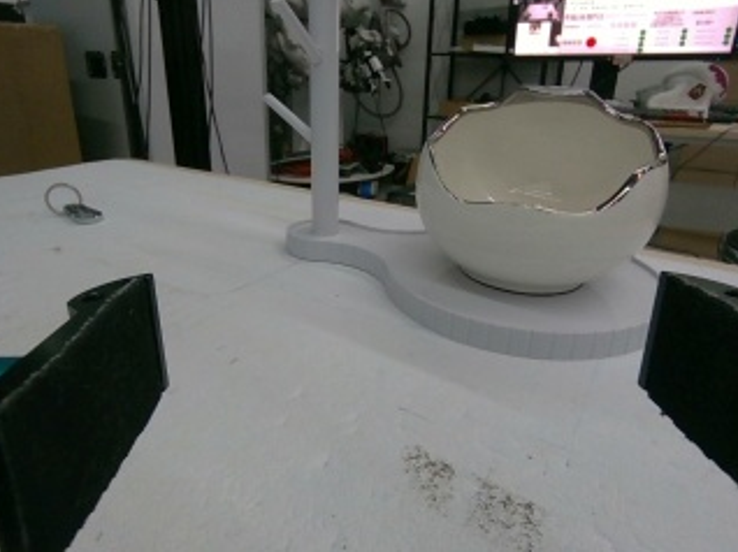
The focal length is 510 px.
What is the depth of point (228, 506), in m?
0.166
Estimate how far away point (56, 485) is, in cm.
6.0
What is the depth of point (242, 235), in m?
0.415
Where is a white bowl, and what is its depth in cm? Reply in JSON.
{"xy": [544, 170], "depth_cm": 31.8}
